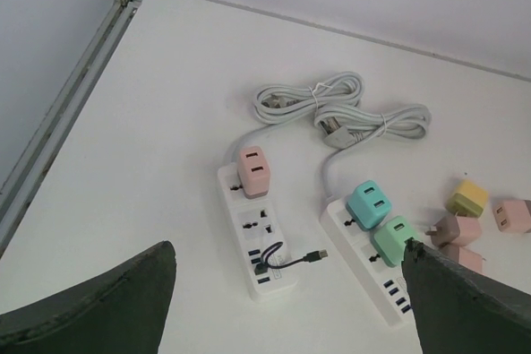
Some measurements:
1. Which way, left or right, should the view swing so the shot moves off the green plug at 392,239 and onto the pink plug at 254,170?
left
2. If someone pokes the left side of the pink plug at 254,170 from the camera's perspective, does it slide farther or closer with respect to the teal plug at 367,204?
closer
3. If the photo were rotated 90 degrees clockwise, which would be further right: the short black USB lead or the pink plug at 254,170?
the pink plug
